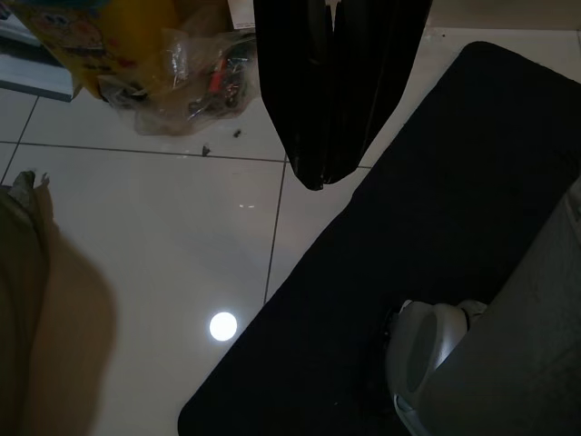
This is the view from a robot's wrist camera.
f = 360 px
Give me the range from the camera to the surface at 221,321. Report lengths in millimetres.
600 millimetres
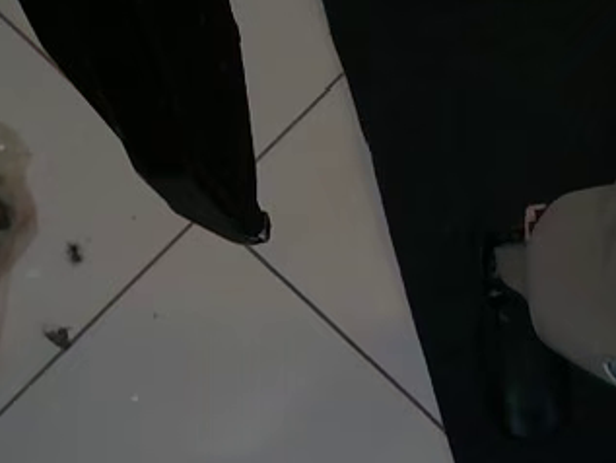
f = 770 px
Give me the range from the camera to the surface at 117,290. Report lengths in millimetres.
677 millimetres
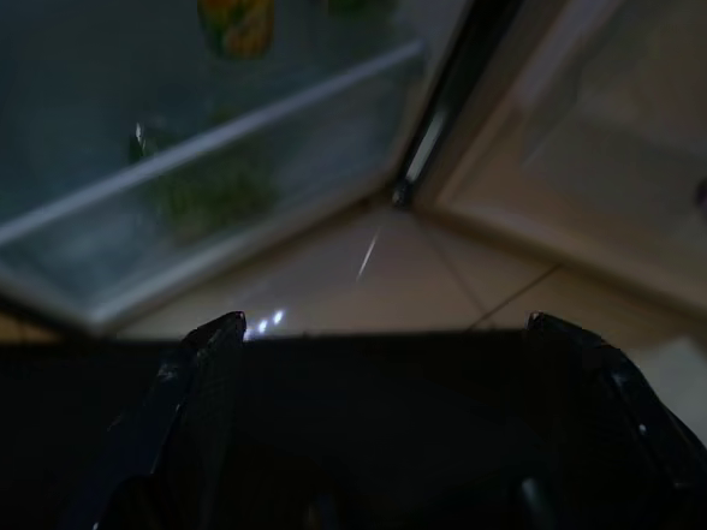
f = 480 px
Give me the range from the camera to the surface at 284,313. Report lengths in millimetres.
702 millimetres
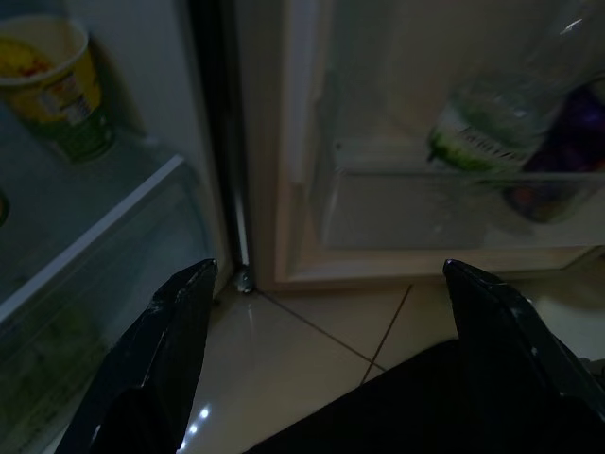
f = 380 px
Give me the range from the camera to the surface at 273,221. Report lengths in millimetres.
424 millimetres
